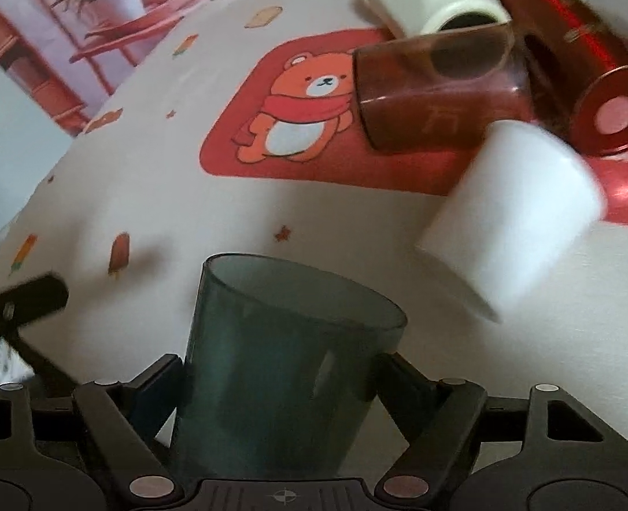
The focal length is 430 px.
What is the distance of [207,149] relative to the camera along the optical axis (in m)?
0.34

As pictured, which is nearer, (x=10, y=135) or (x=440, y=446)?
(x=440, y=446)

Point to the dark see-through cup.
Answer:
[284, 375]

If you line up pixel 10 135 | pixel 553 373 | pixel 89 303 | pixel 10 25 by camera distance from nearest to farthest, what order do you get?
pixel 553 373
pixel 89 303
pixel 10 25
pixel 10 135

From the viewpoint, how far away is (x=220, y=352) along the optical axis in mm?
107

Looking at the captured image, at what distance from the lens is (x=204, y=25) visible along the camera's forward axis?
50.0 cm

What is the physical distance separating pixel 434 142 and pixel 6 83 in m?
1.54

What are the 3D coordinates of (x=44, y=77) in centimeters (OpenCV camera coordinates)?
(-70.9, -47.9, 91.9)

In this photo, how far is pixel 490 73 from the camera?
0.609ft

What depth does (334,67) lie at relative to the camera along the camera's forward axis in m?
0.33

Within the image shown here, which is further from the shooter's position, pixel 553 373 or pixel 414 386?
pixel 553 373

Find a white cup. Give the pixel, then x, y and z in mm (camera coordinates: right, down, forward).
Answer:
(508, 224), at (73, -11, 151)

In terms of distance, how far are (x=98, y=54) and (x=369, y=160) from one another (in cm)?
89.5

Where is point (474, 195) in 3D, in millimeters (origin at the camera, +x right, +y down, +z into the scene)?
(63, -24, 161)

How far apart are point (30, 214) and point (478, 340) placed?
0.46m

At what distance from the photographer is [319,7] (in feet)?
1.33

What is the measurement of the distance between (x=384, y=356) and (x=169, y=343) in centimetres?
17.0

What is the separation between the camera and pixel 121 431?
0.225 ft

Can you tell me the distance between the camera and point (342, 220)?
24.5 centimetres

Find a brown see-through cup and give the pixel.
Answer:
(439, 98)

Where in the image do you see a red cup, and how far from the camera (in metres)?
(571, 50), 0.178 metres
